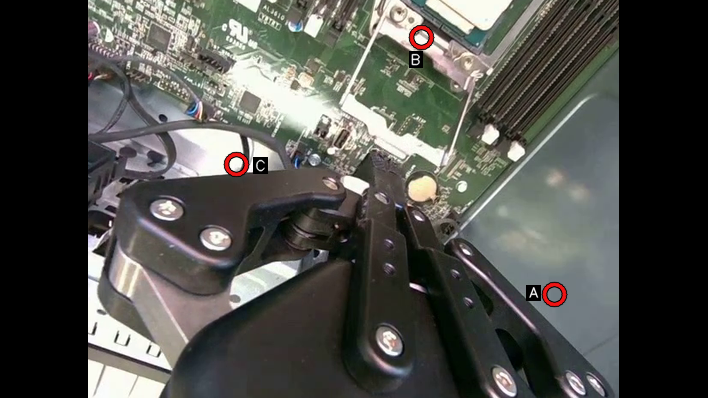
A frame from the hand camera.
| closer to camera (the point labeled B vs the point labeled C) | the point labeled B |
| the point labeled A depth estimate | 0.151 meters |
